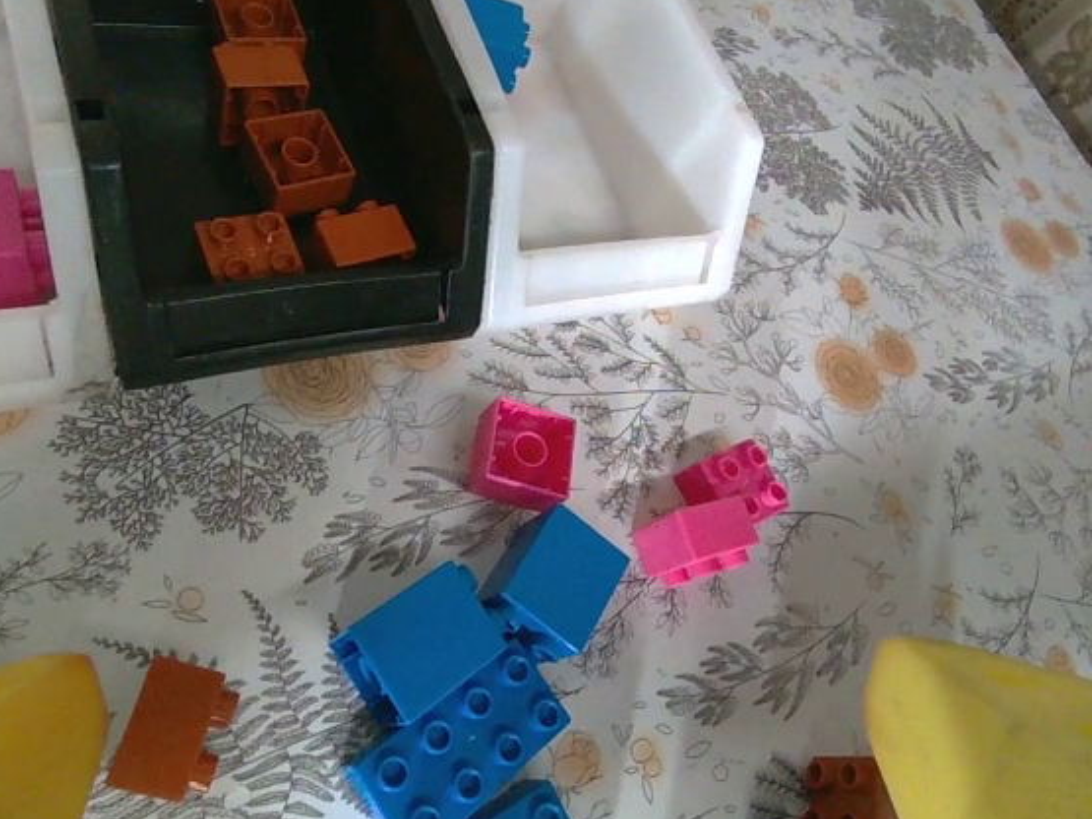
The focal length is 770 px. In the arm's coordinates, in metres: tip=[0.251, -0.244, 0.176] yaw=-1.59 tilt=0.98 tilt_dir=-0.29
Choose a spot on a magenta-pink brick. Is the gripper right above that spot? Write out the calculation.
Magenta-pink brick: pixel (526, 443)
Spot straight below the gripper: (287, 752)
Gap right in the picture ≈ 0.071 m
Gap up in the picture ≈ 0.100 m
Picture right, in the arm's axes = (cos(yaw), sin(yaw)) = (cos(-1.59), sin(-1.59)) = (-0.019, -1.000)
Picture up, in the arm's axes = (-sin(yaw), cos(yaw)) = (1.000, -0.019)
Move = gap right × picture right + gap up × picture up = 0.071 × (-0.019, -1.000) + 0.100 × (1.000, -0.019) = (0.099, -0.073) m
New position = tip + move = (0.251, -0.244) + (0.099, -0.073) = (0.350, -0.317) m
Length of the move = √(0.099² + (-0.073)²) = 0.123 m
Lined up (within 0.02 m)? 0.123 ≥ 0.02, so no
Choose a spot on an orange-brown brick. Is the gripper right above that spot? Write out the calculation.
Orange-brown brick: pixel (162, 758)
Spot straight below the gripper: (287, 752)
Gap right in the picture ≈ -0.035 m
Gap up in the picture ≈ -0.004 m
Picture right, in the arm's axes = (cos(yaw), sin(yaw)) = (cos(-1.59), sin(-1.59)) = (-0.019, -1.000)
Picture up, in the arm's axes = (-sin(yaw), cos(yaw)) = (1.000, -0.019)
Move = gap right × picture right + gap up × picture up = -0.035 × (-0.019, -1.000) + (-0.004) × (1.000, -0.019) = (-0.003, 0.035) m
New position = tip + move = (0.251, -0.244) + (-0.003, 0.035) = (0.248, -0.209) m
Length of the move = √((-0.003)² + 0.035²) = 0.035 m
Lined up (within 0.02 m)? 0.035 ≥ 0.02, so no
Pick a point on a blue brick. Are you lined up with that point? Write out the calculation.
Blue brick: pixel (443, 766)
Spot straight below the gripper: (287, 752)
Gap right in the picture ≈ 0.042 m
Gap up in the picture ≈ -0.004 m
Picture right, in the arm's axes = (cos(yaw), sin(yaw)) = (cos(-1.59), sin(-1.59)) = (-0.019, -1.000)
Picture up, in the arm's axes = (-sin(yaw), cos(yaw)) = (1.000, -0.019)
Move = gap right × picture right + gap up × picture up = 0.042 × (-0.019, -1.000) + (-0.004) × (1.000, -0.019) = (-0.005, -0.042) m
New position = tip + move = (0.251, -0.244) + (-0.005, -0.042) = (0.246, -0.286) m
Length of the move = √((-0.005)² + (-0.042)²) = 0.042 m
Lined up (within 0.02 m)? 0.042 ≥ 0.02, so no
